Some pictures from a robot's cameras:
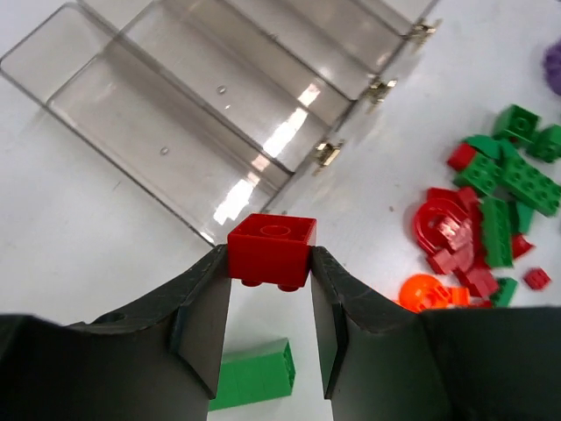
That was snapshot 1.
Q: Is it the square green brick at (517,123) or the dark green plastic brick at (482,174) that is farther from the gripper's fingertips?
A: square green brick
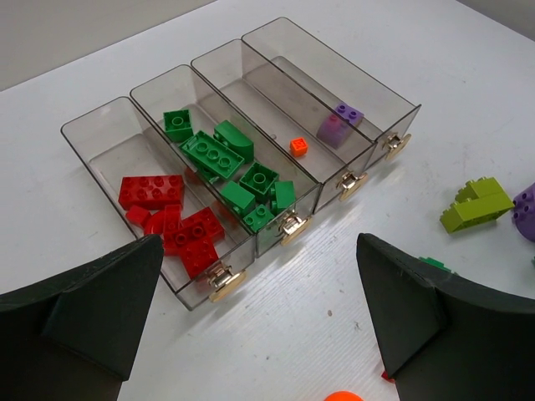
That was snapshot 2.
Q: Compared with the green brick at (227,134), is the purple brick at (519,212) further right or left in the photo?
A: right
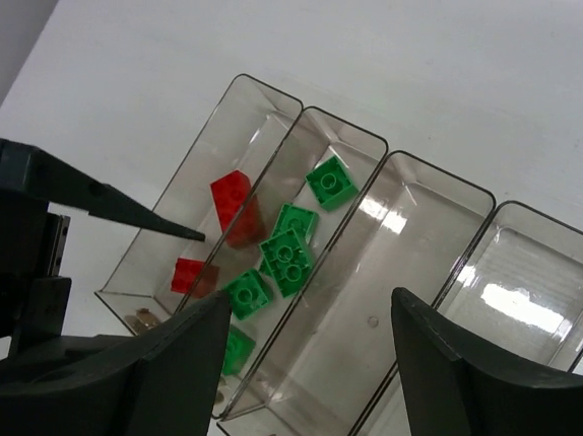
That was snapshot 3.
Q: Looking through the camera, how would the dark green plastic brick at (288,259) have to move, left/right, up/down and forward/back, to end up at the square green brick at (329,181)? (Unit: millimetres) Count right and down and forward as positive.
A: +32, -63, +11
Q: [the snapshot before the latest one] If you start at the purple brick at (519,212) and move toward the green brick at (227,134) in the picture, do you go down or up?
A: up
